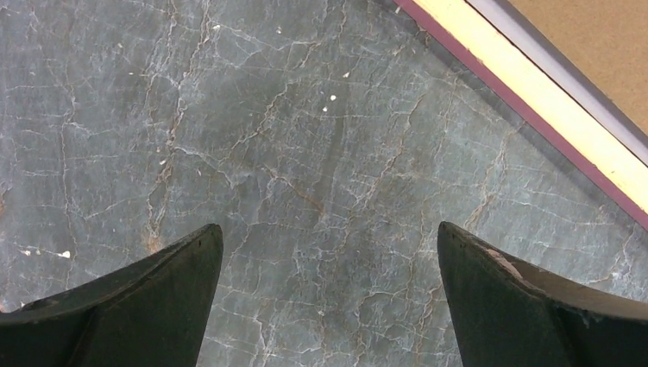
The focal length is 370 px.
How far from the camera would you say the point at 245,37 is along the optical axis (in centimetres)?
19.8

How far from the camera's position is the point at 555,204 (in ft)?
0.638

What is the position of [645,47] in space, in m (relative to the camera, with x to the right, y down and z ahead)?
(0.159, -0.067, 0.179)

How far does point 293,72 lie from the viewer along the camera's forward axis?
19.8 centimetres

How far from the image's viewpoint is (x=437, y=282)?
20.6 centimetres

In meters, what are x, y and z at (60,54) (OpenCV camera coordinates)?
(-0.146, -0.071, 0.209)

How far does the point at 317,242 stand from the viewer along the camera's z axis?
21.0 cm

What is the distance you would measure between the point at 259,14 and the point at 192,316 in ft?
0.500

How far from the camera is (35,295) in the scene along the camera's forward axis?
9.10 inches

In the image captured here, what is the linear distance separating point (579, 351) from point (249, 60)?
186 mm

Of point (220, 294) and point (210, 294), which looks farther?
point (220, 294)

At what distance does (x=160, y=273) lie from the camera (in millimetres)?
96

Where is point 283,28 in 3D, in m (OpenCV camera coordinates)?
(-0.021, -0.081, 0.196)

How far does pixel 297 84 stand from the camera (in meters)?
0.199

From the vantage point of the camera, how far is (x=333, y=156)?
0.664 feet

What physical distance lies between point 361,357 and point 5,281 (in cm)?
22.2

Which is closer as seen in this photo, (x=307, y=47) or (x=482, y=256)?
(x=482, y=256)

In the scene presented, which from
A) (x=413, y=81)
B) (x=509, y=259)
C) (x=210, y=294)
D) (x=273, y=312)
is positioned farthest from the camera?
(x=273, y=312)

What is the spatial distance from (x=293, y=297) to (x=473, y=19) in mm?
171

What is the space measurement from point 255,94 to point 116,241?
0.120 m

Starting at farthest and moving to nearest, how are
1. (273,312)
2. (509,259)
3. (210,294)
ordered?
(273,312)
(210,294)
(509,259)

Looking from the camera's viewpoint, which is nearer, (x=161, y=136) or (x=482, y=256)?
(x=482, y=256)

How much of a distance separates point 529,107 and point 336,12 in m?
0.106
